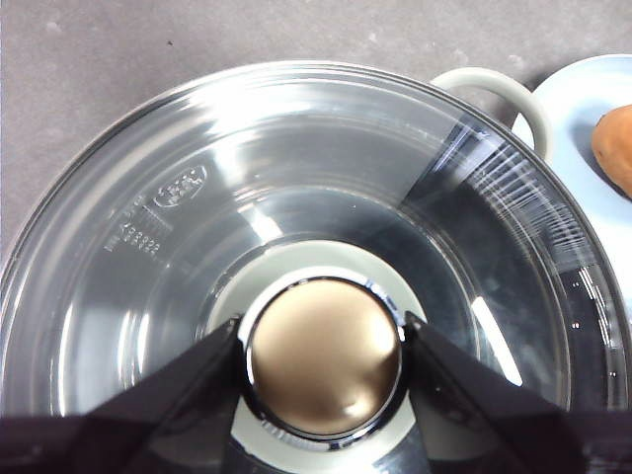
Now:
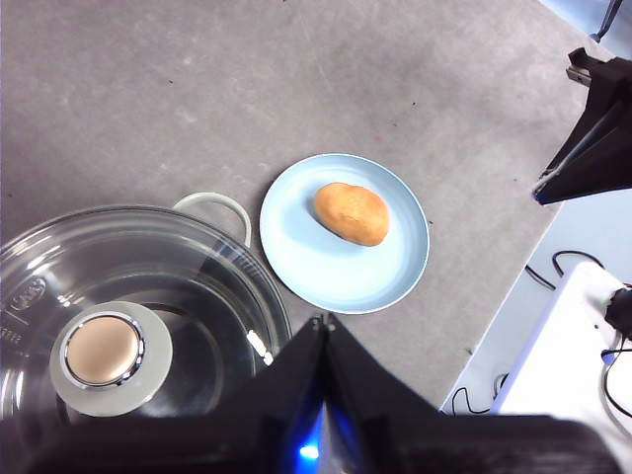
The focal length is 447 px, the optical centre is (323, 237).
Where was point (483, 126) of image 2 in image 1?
out of view
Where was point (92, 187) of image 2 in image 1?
[274, 50]
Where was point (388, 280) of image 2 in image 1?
out of view
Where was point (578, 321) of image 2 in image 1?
out of view
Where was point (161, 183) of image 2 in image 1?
[365, 61]
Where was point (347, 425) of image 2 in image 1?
on the gripper
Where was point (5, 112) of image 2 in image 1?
out of view
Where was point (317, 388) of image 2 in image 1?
on the gripper
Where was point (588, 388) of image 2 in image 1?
out of view
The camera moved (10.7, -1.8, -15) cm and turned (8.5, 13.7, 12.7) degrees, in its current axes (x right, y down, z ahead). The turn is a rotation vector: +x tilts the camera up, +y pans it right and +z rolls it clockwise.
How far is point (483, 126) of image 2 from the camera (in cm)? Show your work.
Match in image 1: out of view, so can't triangulate
Depth by eye ~ 64.1 cm
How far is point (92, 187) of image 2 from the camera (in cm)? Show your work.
Match in image 1: (274, 50)
Lens distortion: small
With the camera's turn undone = (274, 50) rotated by (-8.5, -13.7, -12.7) degrees = (132, 141)
Shift in y = 141 - 187 = -46 px
Pixels from centre = 141 - 237 = -96 px
Depth = (focal length * move down - pixels from centre * move ahead) / shift = (447 * (-1.8) - (-96) * (-15)) / (-46) = (-804.6 - 1440) / (-46) = -2244.6 / (-46) = 48.8 cm
